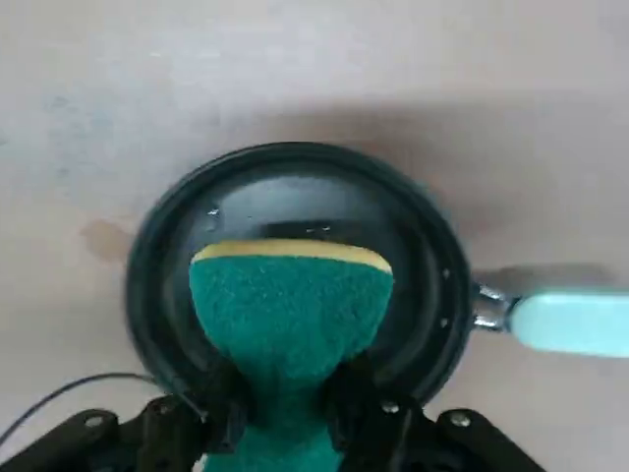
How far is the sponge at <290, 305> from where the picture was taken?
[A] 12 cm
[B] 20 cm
A
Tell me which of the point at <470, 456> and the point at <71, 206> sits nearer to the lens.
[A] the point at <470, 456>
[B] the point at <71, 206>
A
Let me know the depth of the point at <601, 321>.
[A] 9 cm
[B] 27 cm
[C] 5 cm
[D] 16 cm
D
